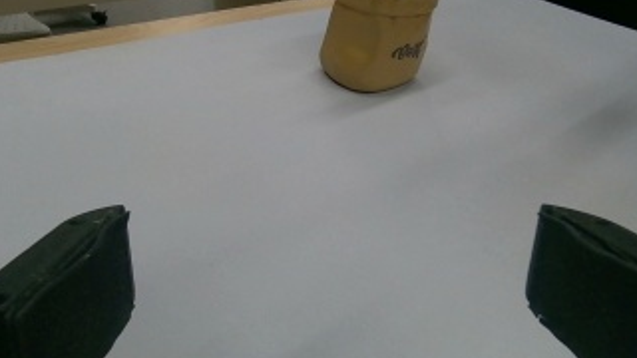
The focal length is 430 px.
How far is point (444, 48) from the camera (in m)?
0.424
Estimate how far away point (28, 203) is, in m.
0.223
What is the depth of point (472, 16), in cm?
50.3
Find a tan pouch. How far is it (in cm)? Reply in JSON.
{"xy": [377, 26], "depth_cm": 30.7}
